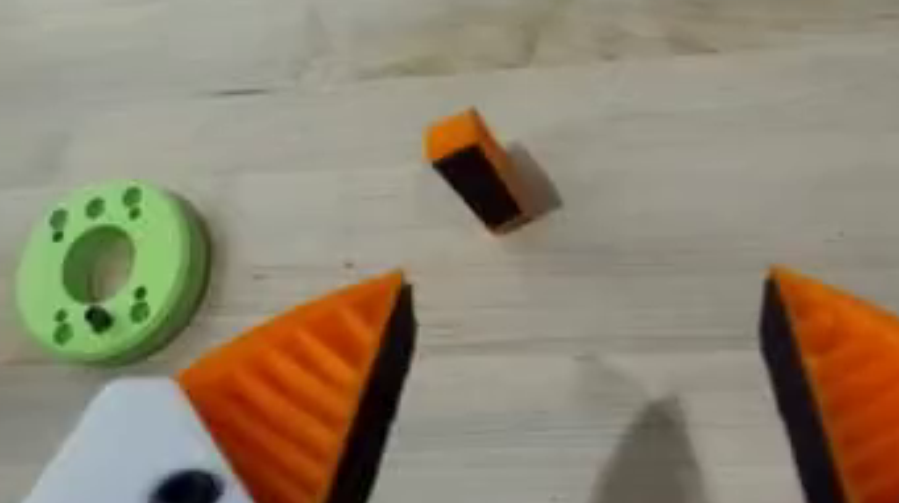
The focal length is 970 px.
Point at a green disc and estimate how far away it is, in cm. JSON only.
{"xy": [101, 330], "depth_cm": 43.1}
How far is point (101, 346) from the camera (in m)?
0.429
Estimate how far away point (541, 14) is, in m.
0.460
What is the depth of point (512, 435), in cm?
40.0
